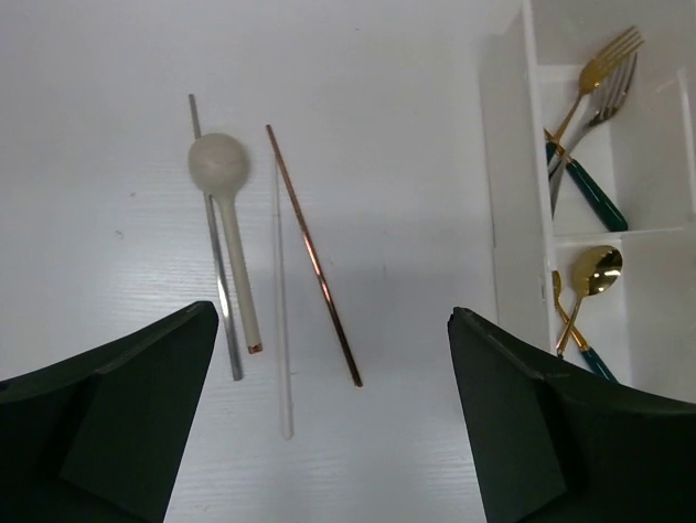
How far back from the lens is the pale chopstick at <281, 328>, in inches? Roughly 13.9 inches
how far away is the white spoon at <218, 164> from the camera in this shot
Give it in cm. Roughly 32.8 centimeters
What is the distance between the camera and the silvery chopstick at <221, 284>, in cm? Roughly 34.8 centimeters
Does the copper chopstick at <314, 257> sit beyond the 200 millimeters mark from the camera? Yes
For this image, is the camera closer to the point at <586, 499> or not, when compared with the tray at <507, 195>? Yes
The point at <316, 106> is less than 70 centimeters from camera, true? Yes
